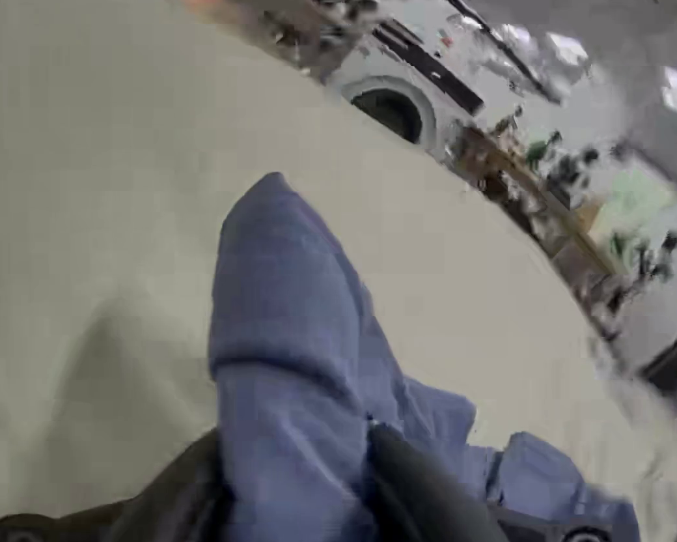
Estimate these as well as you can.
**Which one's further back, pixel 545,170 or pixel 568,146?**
Pixel 568,146

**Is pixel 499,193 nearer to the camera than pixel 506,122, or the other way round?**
Pixel 499,193

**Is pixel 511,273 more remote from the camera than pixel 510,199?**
Nope

